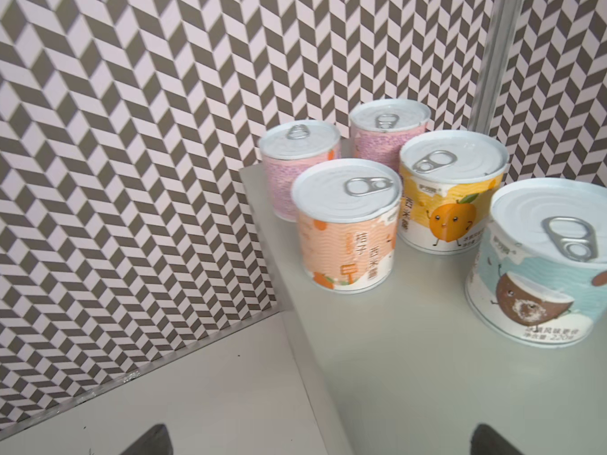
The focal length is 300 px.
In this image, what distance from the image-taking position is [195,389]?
1.767 feet

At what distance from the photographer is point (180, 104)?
446mm

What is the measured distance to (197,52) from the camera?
42.9cm

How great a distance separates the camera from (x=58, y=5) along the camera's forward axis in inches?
14.49

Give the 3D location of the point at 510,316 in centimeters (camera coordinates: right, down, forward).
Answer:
(12.2, 4.9, 16.7)

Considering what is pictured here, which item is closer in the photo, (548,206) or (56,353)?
(548,206)

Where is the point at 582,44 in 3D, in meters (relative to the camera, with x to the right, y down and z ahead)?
(0.430, -0.262, 0.486)

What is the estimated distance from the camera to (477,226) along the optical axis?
223 millimetres

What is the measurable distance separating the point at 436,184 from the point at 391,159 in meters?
0.08

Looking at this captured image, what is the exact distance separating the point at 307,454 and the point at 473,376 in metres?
0.38

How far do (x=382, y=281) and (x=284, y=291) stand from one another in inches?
3.41

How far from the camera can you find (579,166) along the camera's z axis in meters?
0.52

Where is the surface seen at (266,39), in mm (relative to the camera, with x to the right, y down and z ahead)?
(-48, -240, 457)

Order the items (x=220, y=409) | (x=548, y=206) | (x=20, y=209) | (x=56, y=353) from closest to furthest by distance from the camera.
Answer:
1. (x=548, y=206)
2. (x=20, y=209)
3. (x=220, y=409)
4. (x=56, y=353)

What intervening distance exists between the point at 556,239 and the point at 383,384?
0.382 feet

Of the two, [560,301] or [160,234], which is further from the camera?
[160,234]

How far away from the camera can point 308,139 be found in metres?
0.28

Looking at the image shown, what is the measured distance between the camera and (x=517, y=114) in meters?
0.60

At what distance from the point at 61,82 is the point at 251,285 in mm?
414

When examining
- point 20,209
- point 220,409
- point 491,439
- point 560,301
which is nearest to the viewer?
point 491,439

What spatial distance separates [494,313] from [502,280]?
25 millimetres

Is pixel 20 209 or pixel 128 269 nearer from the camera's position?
pixel 20 209

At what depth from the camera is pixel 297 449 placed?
1.425 feet
